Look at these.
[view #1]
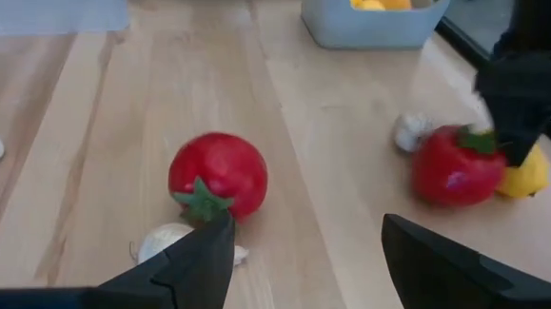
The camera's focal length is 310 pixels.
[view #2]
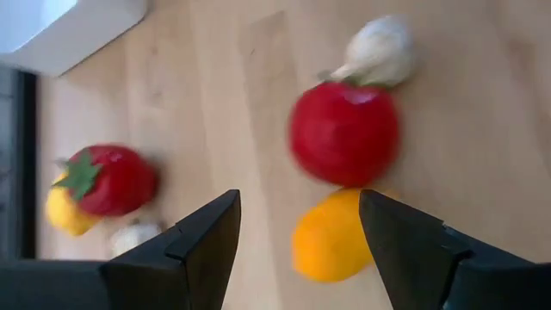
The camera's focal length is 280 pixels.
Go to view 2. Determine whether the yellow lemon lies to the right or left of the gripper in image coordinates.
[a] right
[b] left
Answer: b
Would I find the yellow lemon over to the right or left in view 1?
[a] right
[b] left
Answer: a
